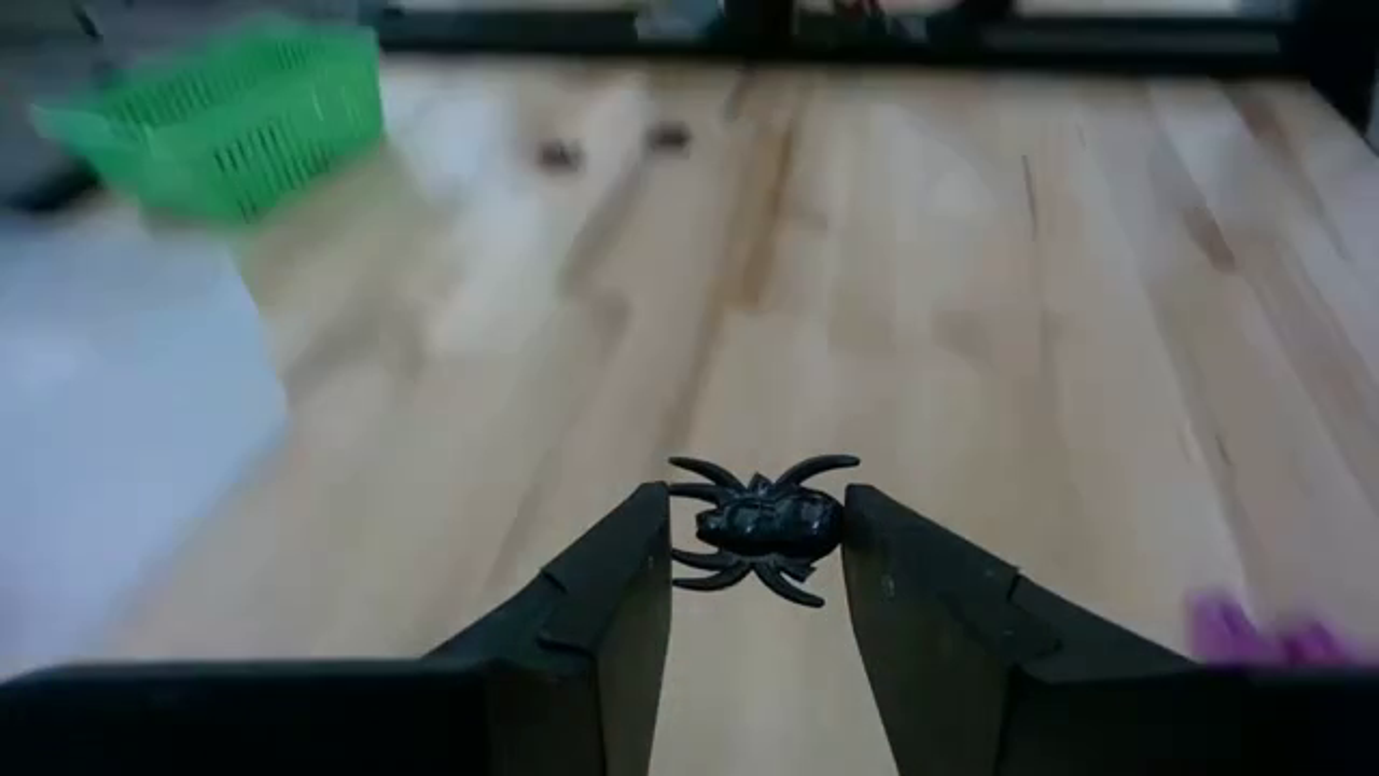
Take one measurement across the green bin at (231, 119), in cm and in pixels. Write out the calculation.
Actual size ≈ 16.0 cm
Opposite edges: (104, 179), (378, 71)
Size in the image = √((378 − 104)² + (179 − 71)²) = 295 px
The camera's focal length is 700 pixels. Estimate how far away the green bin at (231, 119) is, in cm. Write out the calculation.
Depth = focal length × actual size / size in the image = 700 × 16.0 / 295 = 38.0 cm
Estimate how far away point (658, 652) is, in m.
0.090
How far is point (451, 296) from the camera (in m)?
0.328
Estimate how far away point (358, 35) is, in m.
0.424
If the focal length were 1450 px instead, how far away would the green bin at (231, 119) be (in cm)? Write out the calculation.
Depth = focal length × actual size / size in the image = 1450 × 16.0 / 295 = 78.6 cm
